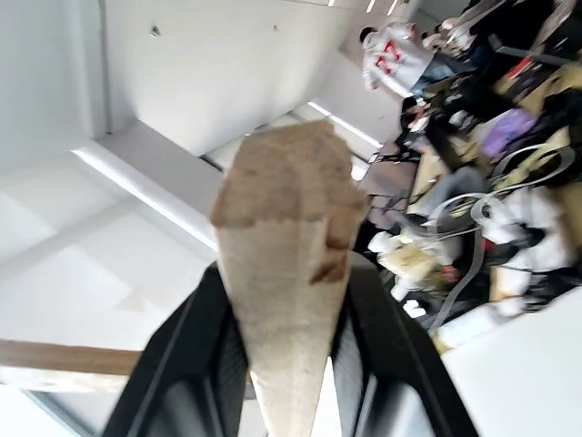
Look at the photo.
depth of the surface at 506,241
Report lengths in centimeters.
47.2 cm

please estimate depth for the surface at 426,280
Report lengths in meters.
0.565 m

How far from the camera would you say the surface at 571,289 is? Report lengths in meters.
0.352 m

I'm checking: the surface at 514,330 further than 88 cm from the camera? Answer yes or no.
no

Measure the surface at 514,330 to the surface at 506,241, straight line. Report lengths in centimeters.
15.6 cm

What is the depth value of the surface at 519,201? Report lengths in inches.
17.4 in

